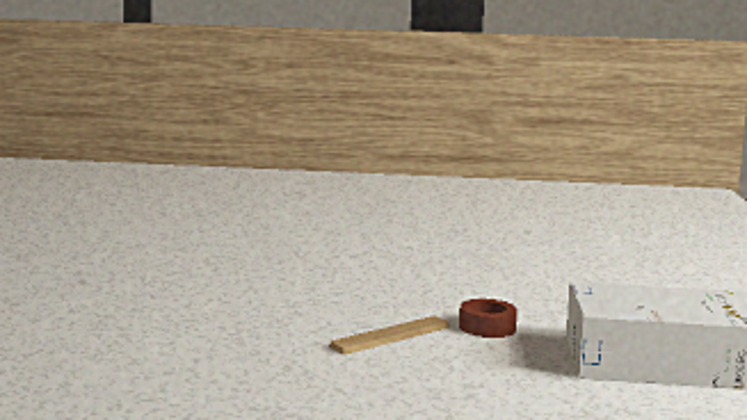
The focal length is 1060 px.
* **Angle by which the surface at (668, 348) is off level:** 90 deg
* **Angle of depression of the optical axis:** 14 deg
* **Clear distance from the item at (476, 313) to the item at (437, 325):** 1.0 cm
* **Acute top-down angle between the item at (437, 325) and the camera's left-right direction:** 39 deg
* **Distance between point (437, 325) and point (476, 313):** 3.6 cm
